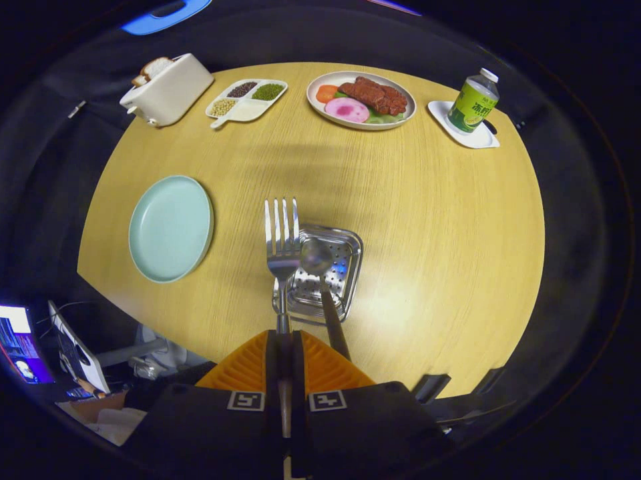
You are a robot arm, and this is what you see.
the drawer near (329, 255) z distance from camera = Not visible.
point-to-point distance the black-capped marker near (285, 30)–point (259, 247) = Not in view.
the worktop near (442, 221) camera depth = 288 millimetres.
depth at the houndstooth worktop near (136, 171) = Can't see any houndstooth worktop.
